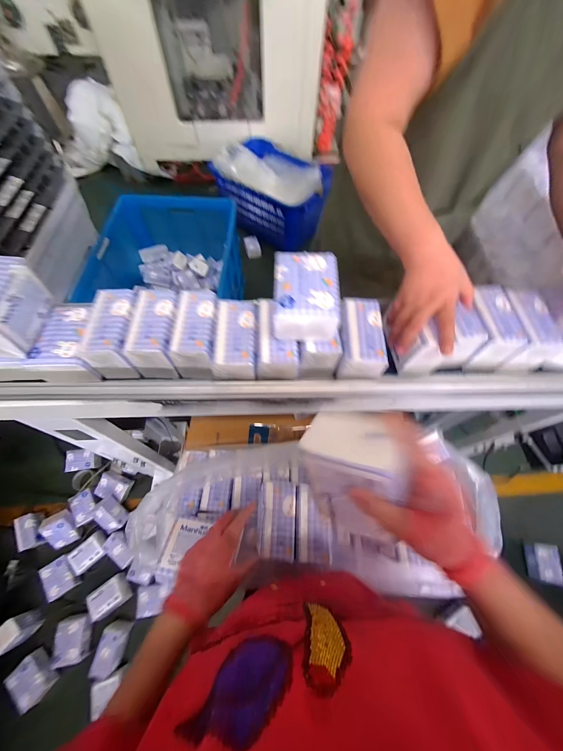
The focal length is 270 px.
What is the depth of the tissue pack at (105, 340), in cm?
45.4
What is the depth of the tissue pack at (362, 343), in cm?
45.7
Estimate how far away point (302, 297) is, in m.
0.377
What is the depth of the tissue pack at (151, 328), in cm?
46.1
